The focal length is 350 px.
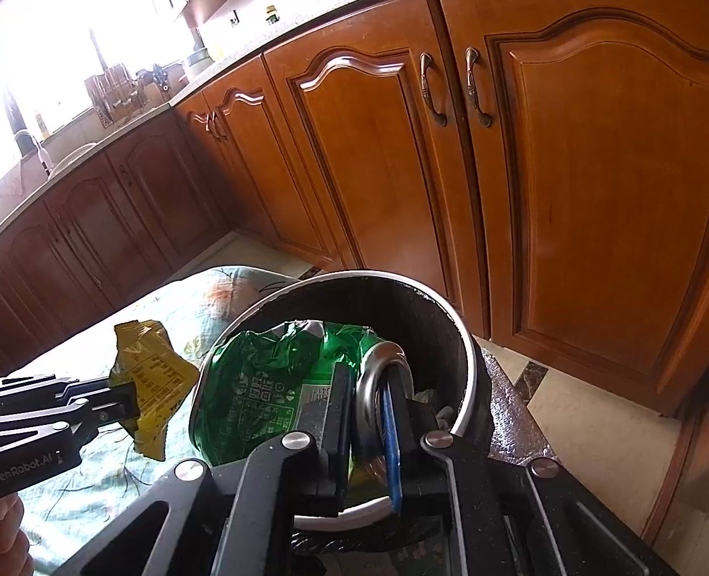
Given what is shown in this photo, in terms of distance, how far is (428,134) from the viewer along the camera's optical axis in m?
0.466

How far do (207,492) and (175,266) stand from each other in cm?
156.0

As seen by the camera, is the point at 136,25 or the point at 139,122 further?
the point at 136,25

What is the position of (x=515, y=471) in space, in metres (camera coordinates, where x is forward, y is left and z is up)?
(0.071, -0.040, -0.046)

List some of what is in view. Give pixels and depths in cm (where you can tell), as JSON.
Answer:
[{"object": "crushed green can", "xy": [270, 380], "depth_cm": 13.1}, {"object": "bin", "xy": [459, 340], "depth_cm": 20.8}, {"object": "wrapper", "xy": [150, 375]}]

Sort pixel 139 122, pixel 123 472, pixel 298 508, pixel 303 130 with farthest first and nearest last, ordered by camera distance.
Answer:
pixel 139 122 > pixel 303 130 > pixel 123 472 > pixel 298 508

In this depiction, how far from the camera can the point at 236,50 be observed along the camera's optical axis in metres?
0.614

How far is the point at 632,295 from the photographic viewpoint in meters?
0.367

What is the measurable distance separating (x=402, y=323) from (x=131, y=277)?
143.8 centimetres

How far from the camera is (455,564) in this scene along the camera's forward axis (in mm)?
46

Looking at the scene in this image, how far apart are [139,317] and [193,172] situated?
1.137 meters

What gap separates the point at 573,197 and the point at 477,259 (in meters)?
0.222

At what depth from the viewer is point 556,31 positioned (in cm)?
24.0

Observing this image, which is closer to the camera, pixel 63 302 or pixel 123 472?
pixel 123 472

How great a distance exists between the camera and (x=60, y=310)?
1111 mm

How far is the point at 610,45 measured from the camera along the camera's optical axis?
0.680 feet

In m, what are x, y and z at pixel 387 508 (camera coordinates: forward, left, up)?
(0.142, -0.015, -0.105)

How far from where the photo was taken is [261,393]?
12.8cm
